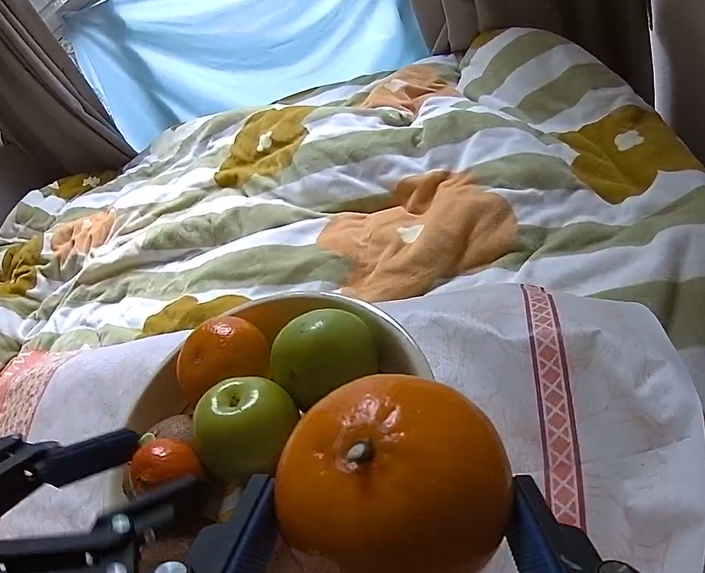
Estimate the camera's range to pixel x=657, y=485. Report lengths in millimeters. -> approximately 139 mm
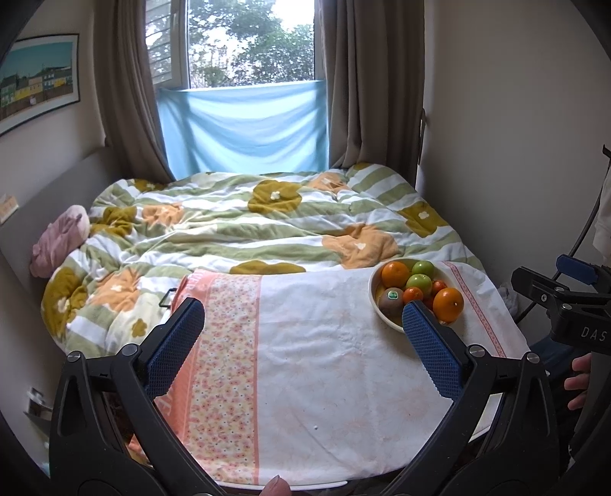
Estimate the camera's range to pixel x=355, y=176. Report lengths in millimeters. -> approximately 1288 mm
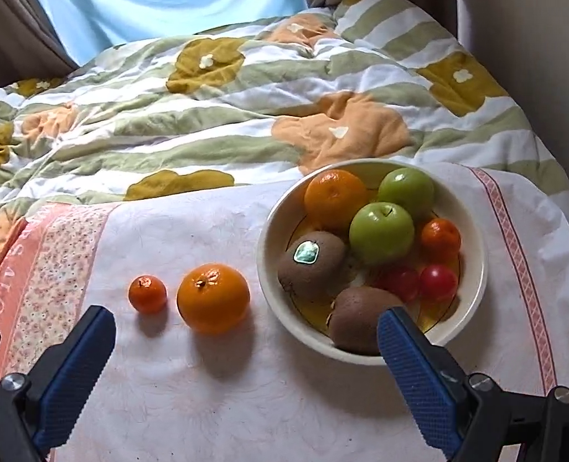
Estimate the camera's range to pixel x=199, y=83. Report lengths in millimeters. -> approximately 844 mm
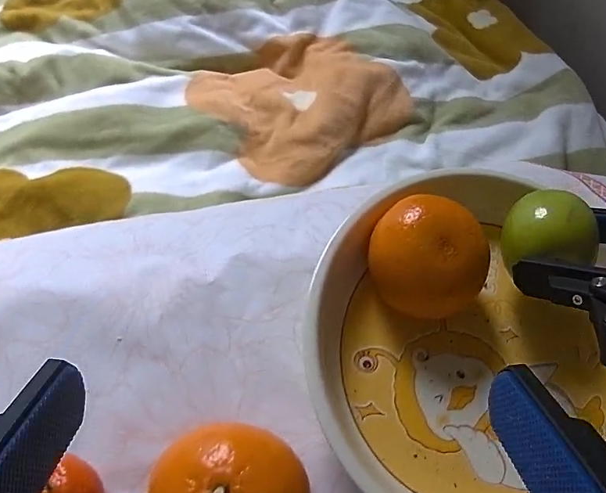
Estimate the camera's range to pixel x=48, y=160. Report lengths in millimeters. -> approximately 497 mm
